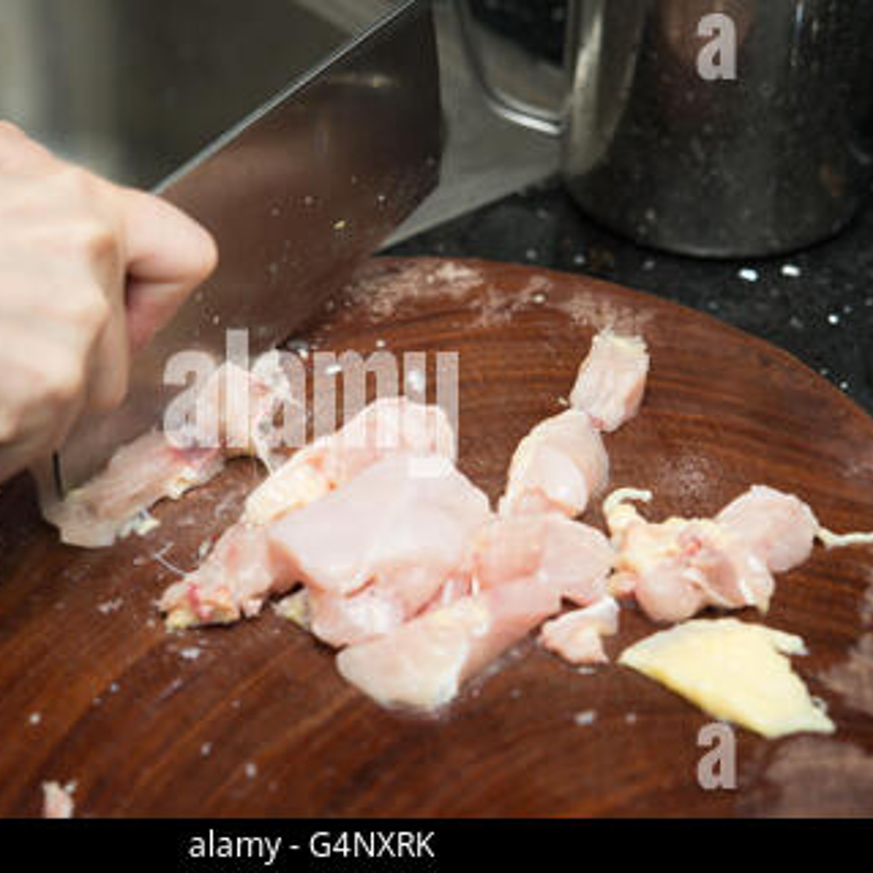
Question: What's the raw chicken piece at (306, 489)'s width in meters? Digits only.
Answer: 0.056

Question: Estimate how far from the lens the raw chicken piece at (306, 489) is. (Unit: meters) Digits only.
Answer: 0.627

